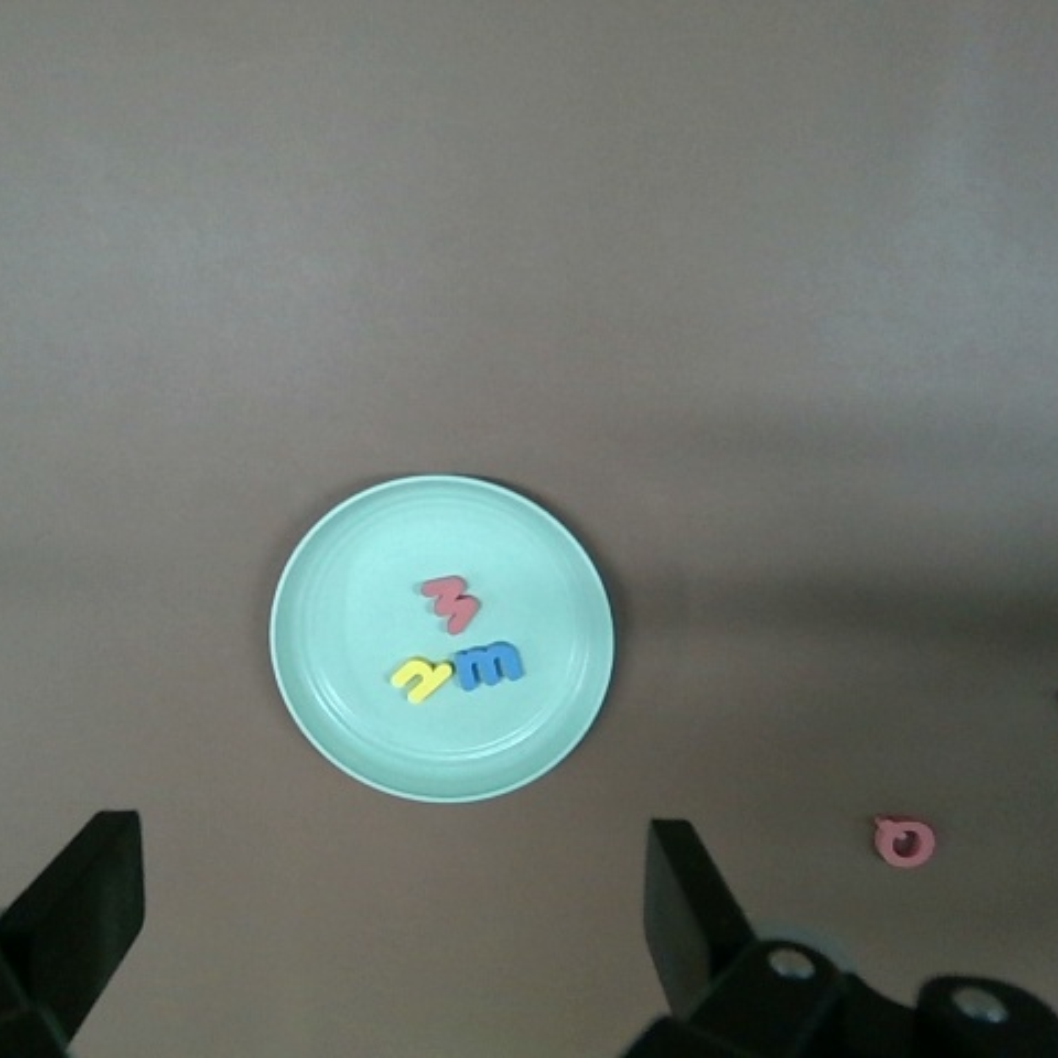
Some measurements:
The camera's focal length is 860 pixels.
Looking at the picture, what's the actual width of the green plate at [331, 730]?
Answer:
About 20.2 centimetres across.
